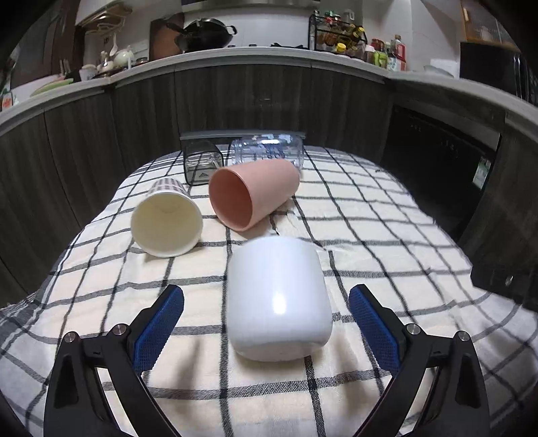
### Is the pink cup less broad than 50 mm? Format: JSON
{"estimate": false}

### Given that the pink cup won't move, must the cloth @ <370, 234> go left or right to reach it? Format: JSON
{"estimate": "left"}

